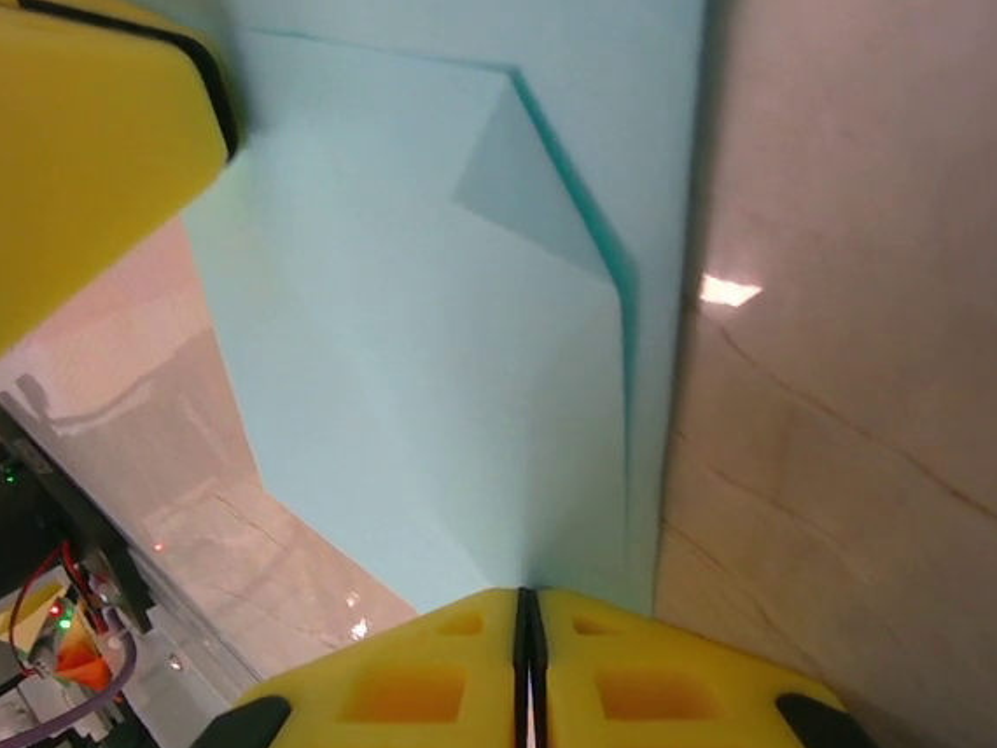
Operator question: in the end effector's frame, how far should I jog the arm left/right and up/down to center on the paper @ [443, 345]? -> 1.0 cm left and 3.9 cm up
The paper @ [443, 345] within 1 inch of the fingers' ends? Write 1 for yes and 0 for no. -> 0
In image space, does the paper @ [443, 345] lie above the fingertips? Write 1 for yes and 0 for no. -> 1
